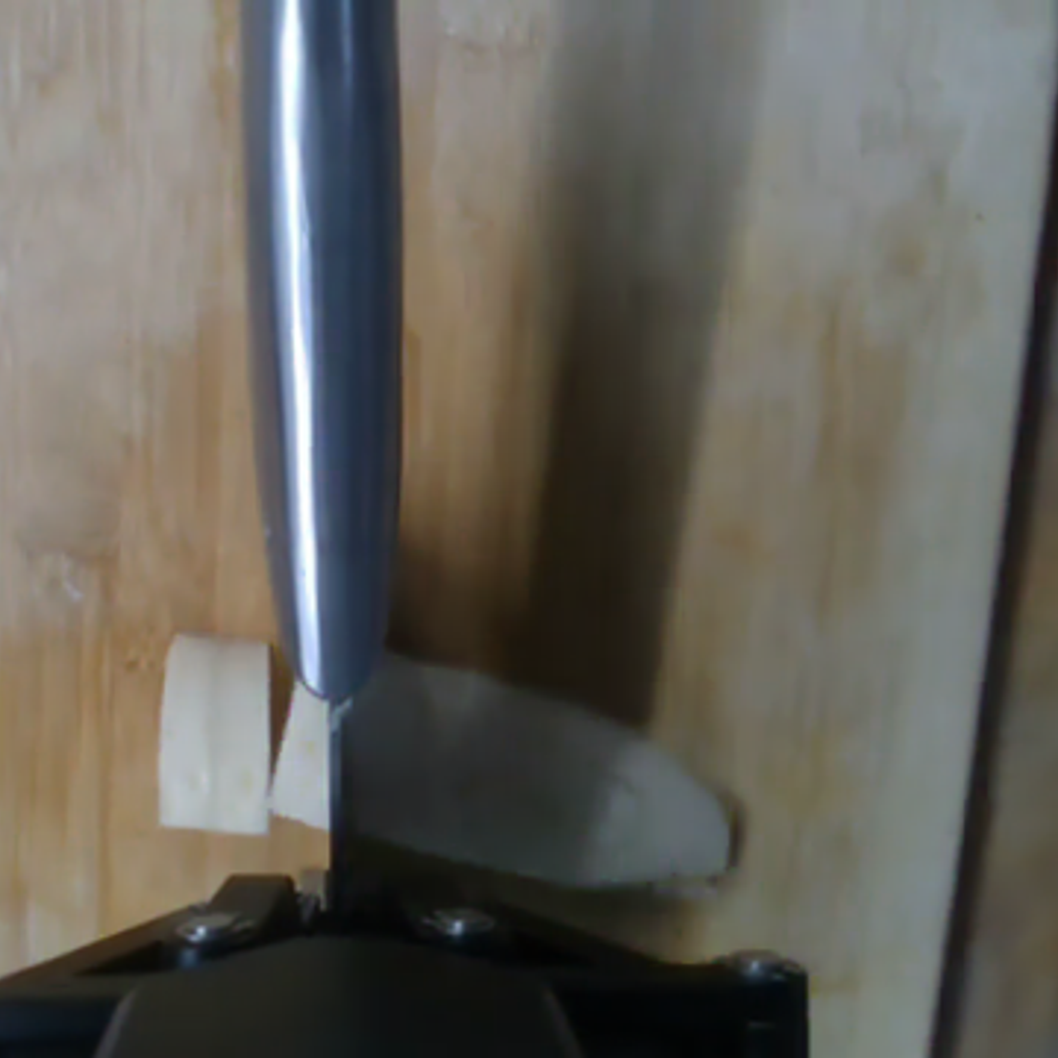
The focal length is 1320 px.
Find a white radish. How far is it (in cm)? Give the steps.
Position in the image: (501, 780)
Edges: (516, 876), (562, 702)
Size in pixels = √((562 - 516)² + (876 - 702)²) = 180 px
Actual size ≈ 3.6 cm
Distance = focal length × actual size / size in pixels = 1320 × 3.6 / 180 = 26.4 cm
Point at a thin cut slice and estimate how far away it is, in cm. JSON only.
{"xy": [207, 733], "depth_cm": 26.1}
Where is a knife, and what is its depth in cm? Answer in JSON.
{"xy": [315, 351], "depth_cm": 14.3}
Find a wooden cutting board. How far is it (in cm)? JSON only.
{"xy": [1, 383], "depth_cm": 26.2}
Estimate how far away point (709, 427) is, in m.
0.262
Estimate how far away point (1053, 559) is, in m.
0.284
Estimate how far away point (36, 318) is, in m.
0.260
